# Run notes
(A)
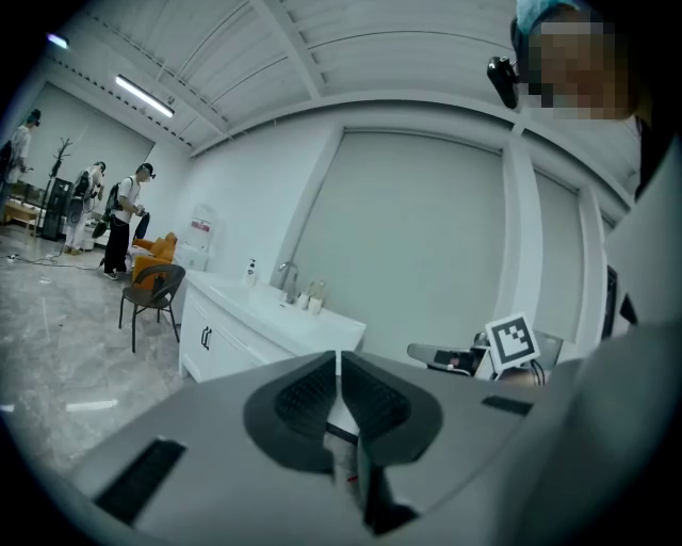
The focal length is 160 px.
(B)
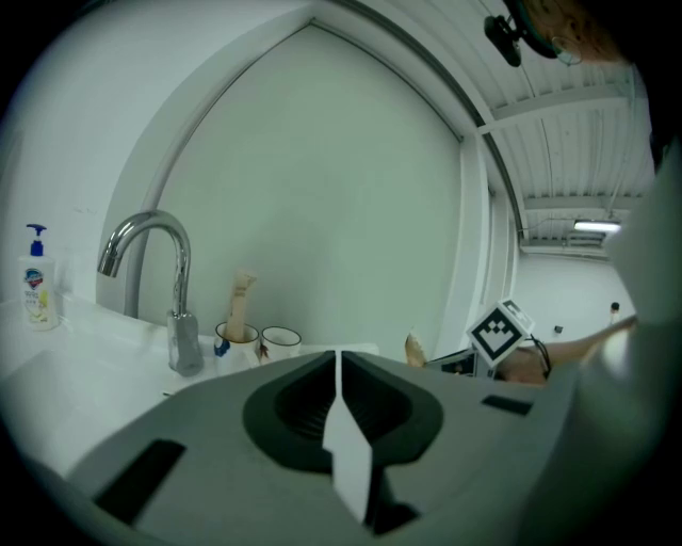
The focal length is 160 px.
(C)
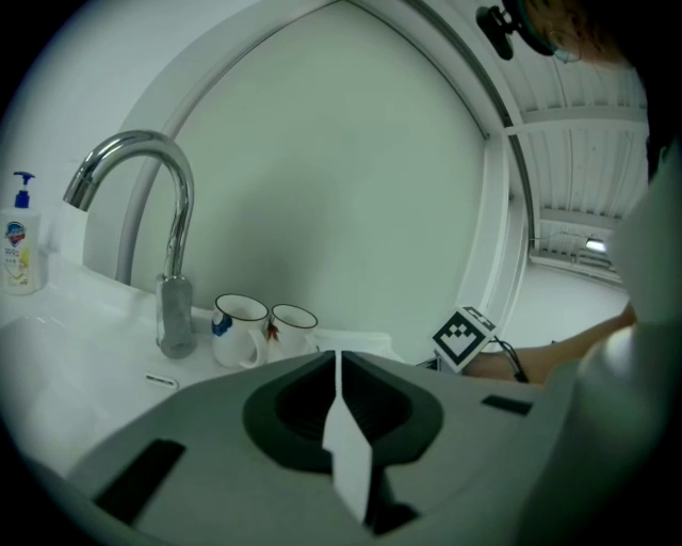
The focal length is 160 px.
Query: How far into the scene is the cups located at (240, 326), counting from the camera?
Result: 0.6 feet
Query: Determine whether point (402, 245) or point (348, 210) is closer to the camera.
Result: Point (348, 210)
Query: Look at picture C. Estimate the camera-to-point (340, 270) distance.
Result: 1.7 feet
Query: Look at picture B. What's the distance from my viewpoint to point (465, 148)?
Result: 3.3 feet
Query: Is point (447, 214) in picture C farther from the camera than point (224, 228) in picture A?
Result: No
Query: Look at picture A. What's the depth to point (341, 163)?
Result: 4.4 feet
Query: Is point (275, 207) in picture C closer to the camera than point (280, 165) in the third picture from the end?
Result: Yes
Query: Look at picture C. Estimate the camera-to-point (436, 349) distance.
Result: 0.6 feet
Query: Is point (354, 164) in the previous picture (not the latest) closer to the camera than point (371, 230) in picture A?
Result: Yes
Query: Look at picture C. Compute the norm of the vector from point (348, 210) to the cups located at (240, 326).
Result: 1.4 feet
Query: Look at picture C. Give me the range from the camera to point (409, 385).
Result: 0.2 feet
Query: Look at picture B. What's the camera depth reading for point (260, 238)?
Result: 1.4 feet
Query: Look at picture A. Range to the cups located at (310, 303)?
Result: 3.1 feet
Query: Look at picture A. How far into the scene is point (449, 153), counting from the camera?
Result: 3.5 feet
